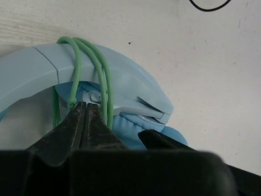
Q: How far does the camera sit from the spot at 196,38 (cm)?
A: I'd say 37.6 cm.
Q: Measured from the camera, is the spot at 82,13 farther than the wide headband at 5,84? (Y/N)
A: Y.
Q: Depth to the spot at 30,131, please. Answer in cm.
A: Depth: 21.9 cm.
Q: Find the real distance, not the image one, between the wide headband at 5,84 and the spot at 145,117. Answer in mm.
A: About 104 mm.
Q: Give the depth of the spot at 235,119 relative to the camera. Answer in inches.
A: 19.6 in or so.
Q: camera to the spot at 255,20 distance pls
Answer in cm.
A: 50.7 cm.
